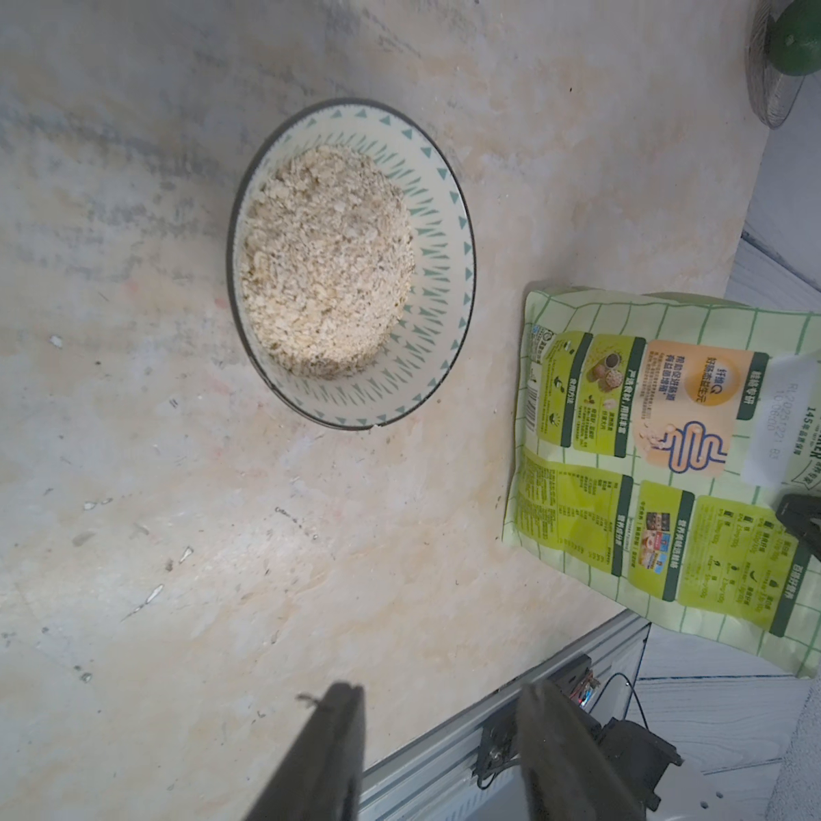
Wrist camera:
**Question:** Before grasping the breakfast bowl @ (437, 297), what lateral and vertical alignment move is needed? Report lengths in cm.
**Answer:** 0.6 cm to the right, then 4.1 cm up

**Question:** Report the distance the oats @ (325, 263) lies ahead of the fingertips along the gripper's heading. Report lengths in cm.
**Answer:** 12.8 cm

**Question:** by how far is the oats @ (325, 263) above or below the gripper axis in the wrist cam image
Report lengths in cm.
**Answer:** 6.2 cm up

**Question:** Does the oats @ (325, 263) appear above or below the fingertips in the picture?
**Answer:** above

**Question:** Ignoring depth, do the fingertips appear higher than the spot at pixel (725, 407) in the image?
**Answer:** no

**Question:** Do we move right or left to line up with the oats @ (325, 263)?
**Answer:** left

